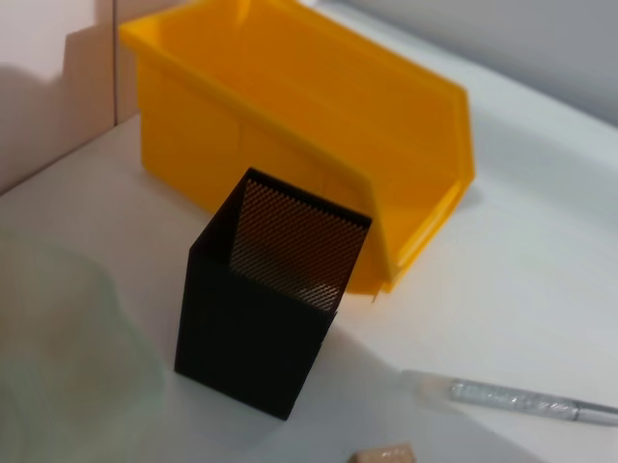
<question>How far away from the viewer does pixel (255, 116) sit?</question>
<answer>13.1 inches.</answer>
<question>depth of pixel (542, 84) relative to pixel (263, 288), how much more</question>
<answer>17.5 inches.</answer>
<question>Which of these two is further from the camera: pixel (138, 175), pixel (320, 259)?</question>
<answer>Pixel (138, 175).</answer>
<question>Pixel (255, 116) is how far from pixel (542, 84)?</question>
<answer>19.8 inches.</answer>
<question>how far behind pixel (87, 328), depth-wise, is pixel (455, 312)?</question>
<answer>2.8 inches.</answer>
